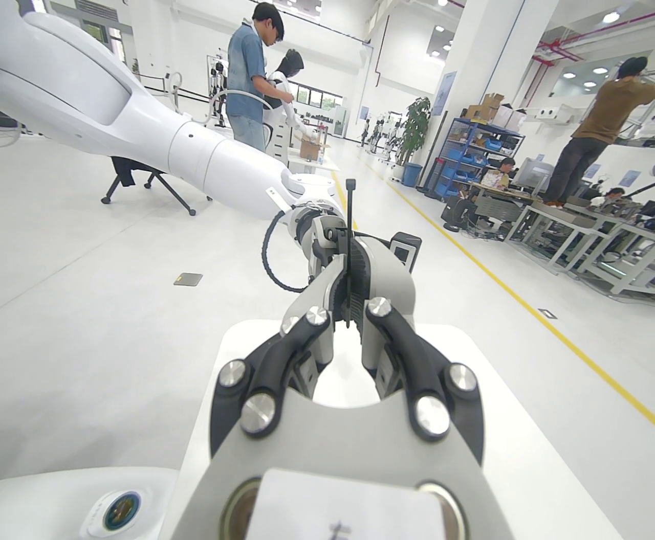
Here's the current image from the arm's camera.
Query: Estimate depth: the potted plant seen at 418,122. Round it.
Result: about 494 cm
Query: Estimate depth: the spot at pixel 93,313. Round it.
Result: about 111 cm
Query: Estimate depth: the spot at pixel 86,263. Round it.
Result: about 136 cm
